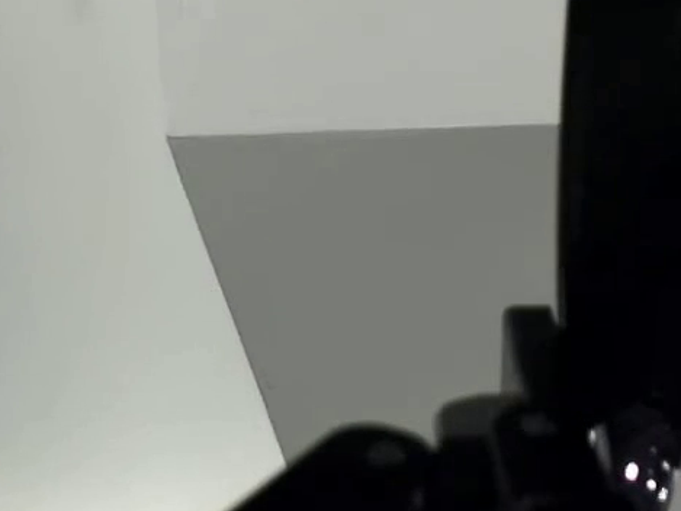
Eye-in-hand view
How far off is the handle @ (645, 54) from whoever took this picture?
149 mm
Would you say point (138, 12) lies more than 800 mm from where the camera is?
No
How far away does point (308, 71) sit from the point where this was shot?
687 mm
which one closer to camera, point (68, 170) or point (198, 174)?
Point (198, 174)
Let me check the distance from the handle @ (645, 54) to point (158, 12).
510 mm
